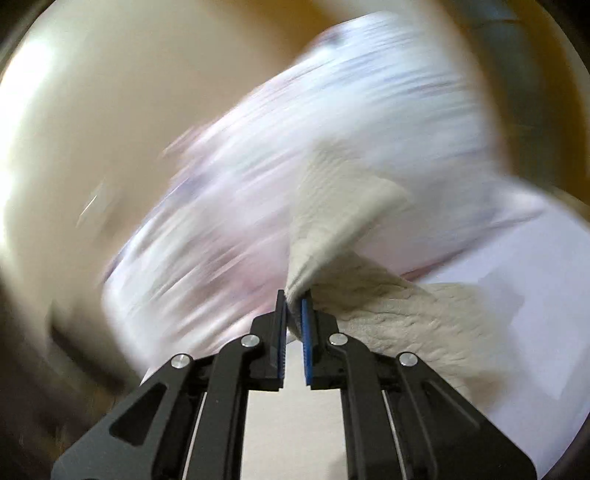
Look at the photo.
Can you tell how far pixel (x=375, y=97) is from the camera, in centimeters?
Answer:
20.6
which one closer to camera, pixel (x=231, y=153) or pixel (x=169, y=300)?
Answer:
pixel (x=231, y=153)
Check whether the distance from the camera to pixel (x=188, y=299) exceeds 78 cm. Return a boolean.
Answer:
false
As seen in the photo, which lies farther from the camera: pixel (x=122, y=241) or pixel (x=232, y=130)?
Answer:
pixel (x=122, y=241)
Please tell me the depth of pixel (x=164, y=211) as seen from the camera. [centimeters]
Answer:
35.5
So how far is pixel (x=232, y=130) from pixel (x=375, y=97), in centimeters?
Answer:
20.0
